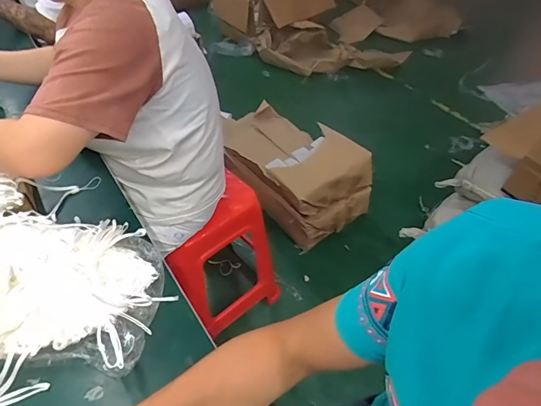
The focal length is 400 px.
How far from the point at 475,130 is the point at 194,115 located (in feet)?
5.379

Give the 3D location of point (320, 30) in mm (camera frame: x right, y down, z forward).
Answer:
(296, -1022, 2391)

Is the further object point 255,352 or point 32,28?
point 32,28

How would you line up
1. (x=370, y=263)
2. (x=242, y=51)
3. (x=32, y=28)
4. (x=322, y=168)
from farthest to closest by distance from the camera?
(x=242, y=51) > (x=370, y=263) > (x=322, y=168) > (x=32, y=28)

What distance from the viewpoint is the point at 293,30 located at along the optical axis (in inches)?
91.88

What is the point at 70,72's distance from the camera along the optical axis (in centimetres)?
55.6

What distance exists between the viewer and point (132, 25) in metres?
0.599

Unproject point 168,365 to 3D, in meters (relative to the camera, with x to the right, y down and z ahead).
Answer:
(-0.134, 0.212, 0.515)

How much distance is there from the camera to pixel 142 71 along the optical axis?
2.028 ft

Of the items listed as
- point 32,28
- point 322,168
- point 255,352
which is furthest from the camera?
point 322,168

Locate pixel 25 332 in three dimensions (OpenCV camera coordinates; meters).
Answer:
(-0.296, 0.156, 0.466)

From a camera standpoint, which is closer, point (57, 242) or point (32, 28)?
point (57, 242)

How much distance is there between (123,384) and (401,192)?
1.388m

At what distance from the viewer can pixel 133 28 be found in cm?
59.9

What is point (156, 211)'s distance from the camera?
0.831m

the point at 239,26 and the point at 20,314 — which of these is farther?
the point at 239,26

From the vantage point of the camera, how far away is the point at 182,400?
39.7 centimetres

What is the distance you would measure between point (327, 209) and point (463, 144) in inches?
35.80

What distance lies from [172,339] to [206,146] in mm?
404

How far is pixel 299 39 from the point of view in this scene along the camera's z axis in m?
2.351

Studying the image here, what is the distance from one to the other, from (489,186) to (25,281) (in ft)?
4.424

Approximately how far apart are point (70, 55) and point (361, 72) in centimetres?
200.7

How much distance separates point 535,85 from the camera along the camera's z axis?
2239 millimetres
